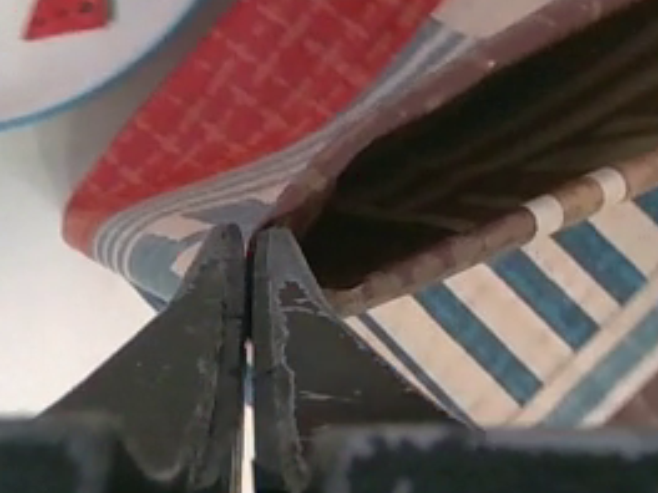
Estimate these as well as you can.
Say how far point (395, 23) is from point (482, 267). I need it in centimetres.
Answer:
I get 8.3 cm.
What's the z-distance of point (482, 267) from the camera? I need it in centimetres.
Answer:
I'd say 32.0 cm.
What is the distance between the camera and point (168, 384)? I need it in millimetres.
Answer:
Looks like 89 mm.
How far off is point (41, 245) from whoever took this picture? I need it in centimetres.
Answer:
33.1 cm, roughly.
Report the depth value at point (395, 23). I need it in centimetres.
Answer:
Roughly 30.7 cm.
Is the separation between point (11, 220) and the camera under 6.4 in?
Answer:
No
